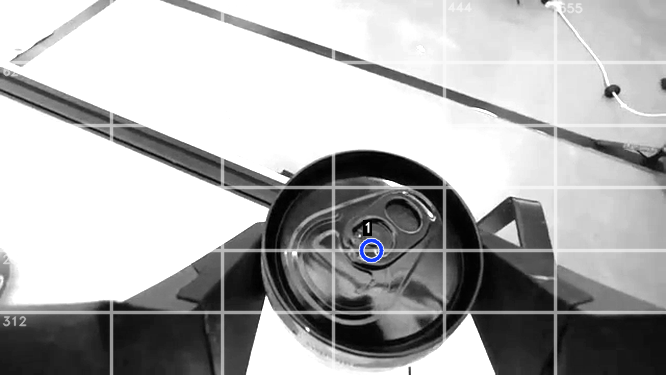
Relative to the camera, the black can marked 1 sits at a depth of nine centimetres.
